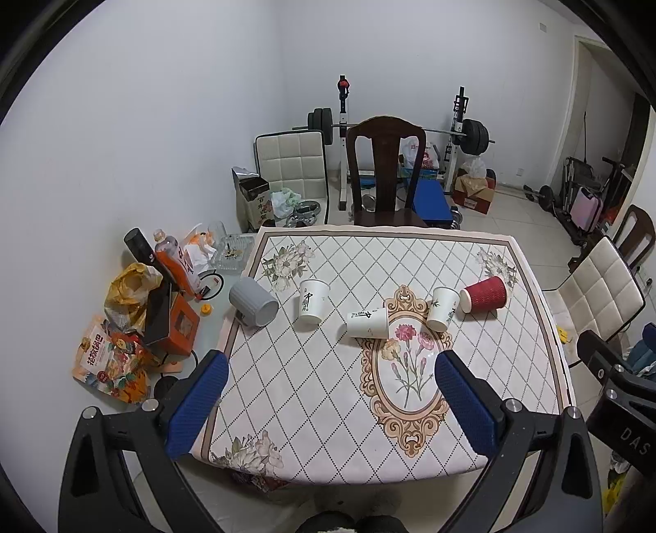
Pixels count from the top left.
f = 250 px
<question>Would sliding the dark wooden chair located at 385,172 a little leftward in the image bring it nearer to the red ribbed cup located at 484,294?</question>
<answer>no</answer>
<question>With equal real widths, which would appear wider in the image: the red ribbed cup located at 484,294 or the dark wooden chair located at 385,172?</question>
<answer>the red ribbed cup</answer>
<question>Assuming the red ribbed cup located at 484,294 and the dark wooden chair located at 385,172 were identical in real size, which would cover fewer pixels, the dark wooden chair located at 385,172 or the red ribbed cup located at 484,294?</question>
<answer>the dark wooden chair</answer>
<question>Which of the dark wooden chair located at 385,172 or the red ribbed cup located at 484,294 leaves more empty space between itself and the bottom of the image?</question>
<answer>the dark wooden chair</answer>
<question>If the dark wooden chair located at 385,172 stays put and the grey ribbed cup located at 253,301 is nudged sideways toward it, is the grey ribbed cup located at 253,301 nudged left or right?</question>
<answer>right</answer>
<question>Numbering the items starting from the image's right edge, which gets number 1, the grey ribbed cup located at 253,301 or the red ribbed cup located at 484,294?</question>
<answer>the red ribbed cup</answer>
